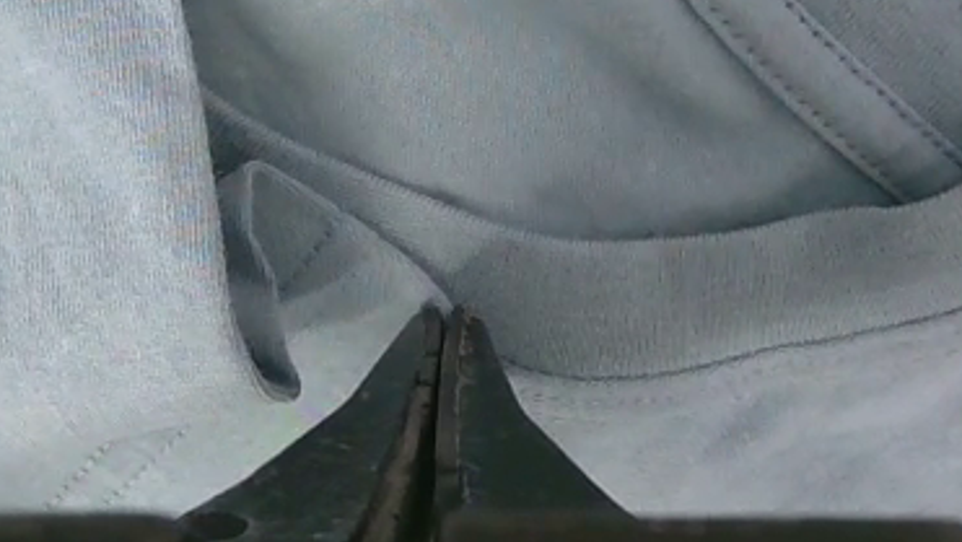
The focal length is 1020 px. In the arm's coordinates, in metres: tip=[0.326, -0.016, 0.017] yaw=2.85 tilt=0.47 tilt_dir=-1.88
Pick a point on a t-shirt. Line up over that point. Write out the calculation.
T-shirt: at (102, 50)
Where the gripper would land: (447, 329)
Error right in the image ≈ -0.044 m
Error up in the image ≈ 0.044 m
Image right, in the arm's axes = (cos(yaw), sin(yaw)) = (cos(2.85), sin(2.85)) = (-0.958, 0.287)
Image up, in the arm's axes = (-sin(yaw), cos(yaw)) = (-0.287, -0.958)
Move = error right · image right + error up · image up = -0.044 · (-0.958, 0.287) + 0.044 · (-0.287, -0.958) = (0.030, -0.055) m
Goal = tip + move = (0.326, -0.016) + (0.030, -0.055) = (0.356, -0.071) m
Distance to move = √(0.030² + (-0.055)²) = 0.063 m
Lined up to begin with (within 0.02 m)? 0.063 ≥ 0.02, so no
